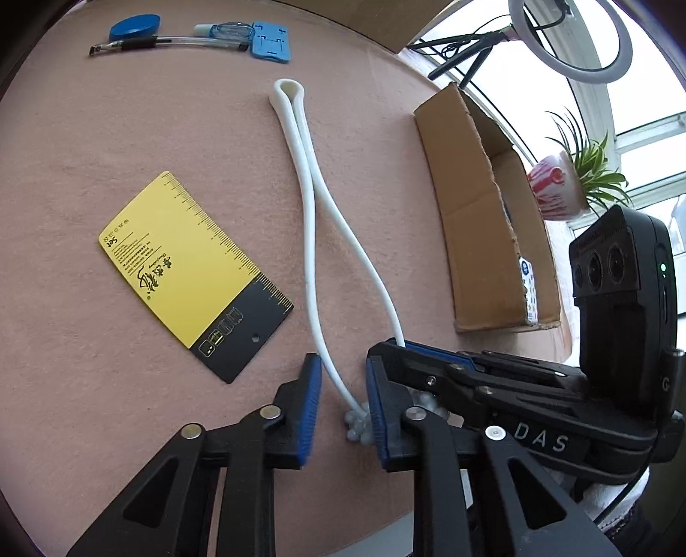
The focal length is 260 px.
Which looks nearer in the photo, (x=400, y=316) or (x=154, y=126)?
(x=154, y=126)

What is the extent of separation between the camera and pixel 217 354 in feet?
0.359

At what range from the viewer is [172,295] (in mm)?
102

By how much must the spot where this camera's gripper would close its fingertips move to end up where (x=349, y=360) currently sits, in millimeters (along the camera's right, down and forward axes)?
(4, 5, 19)

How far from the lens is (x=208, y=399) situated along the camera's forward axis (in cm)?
10.4

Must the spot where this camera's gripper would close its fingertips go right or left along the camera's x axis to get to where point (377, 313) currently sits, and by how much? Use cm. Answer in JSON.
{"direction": "right", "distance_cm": 2.2}

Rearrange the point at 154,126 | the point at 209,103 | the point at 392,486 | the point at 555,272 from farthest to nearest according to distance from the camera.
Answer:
the point at 555,272 → the point at 392,486 → the point at 209,103 → the point at 154,126

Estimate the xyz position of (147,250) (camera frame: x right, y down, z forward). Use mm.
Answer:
(-90, -19, 97)

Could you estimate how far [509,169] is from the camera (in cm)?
30.5

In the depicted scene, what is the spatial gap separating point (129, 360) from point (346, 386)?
11.6 cm

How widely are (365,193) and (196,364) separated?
0.153 metres

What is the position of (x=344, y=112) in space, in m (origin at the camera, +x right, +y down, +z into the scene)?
(0.001, -0.154, 0.191)

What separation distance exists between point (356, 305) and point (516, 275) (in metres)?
0.120

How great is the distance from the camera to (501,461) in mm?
51

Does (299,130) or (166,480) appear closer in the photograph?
(166,480)

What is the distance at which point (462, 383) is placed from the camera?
10.7 centimetres

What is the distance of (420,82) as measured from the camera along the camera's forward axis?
1.012ft

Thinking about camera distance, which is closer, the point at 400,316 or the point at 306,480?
the point at 306,480

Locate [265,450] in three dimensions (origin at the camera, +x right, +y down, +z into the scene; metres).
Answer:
(-0.021, 0.044, 0.062)

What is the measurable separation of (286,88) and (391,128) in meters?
0.114

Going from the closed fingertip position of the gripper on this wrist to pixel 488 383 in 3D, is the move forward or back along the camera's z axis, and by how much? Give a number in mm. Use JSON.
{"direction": "back", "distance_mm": 30}

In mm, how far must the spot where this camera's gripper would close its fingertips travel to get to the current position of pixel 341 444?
54

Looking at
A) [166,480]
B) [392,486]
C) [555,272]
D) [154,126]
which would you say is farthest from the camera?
[555,272]

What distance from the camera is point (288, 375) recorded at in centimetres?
12.8

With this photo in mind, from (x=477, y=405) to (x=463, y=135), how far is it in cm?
22.9

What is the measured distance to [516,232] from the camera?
29.9cm

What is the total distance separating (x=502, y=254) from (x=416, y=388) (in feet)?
0.411
